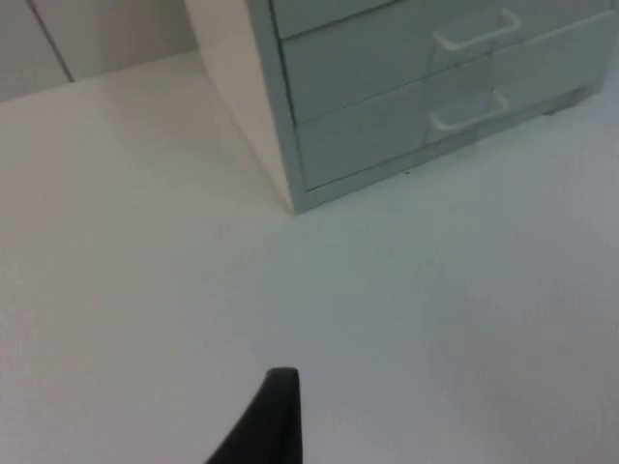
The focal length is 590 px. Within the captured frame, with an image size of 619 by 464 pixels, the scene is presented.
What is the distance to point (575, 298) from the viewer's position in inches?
17.90

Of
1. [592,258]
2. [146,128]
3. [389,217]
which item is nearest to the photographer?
[592,258]

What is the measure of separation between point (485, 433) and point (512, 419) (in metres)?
0.02

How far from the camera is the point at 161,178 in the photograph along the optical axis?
1.955 feet

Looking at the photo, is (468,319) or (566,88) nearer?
(468,319)

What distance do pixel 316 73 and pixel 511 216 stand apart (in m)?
0.21

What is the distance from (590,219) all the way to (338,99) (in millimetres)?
235

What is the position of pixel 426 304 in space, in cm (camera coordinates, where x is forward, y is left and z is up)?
(46.5, -8.8, -4.8)

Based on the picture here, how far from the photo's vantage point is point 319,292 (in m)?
0.48

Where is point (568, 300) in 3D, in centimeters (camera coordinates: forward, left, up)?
(45.4, -19.3, -4.4)

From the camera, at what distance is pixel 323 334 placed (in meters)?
0.46

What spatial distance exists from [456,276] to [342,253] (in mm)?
96

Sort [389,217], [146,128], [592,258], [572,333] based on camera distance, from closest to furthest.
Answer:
1. [572,333]
2. [592,258]
3. [389,217]
4. [146,128]

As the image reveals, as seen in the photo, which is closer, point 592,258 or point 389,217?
point 592,258

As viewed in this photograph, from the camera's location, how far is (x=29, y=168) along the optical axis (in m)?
0.63

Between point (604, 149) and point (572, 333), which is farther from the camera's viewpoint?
point (604, 149)

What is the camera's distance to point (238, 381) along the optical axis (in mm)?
439

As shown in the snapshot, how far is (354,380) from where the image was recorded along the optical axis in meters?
0.43

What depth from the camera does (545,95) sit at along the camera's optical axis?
568 millimetres

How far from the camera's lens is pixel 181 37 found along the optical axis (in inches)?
28.30

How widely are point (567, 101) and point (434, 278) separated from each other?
0.25 m

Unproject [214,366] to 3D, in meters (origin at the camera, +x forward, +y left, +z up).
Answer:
(0.450, 0.075, -0.094)

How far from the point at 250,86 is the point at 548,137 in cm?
29.2
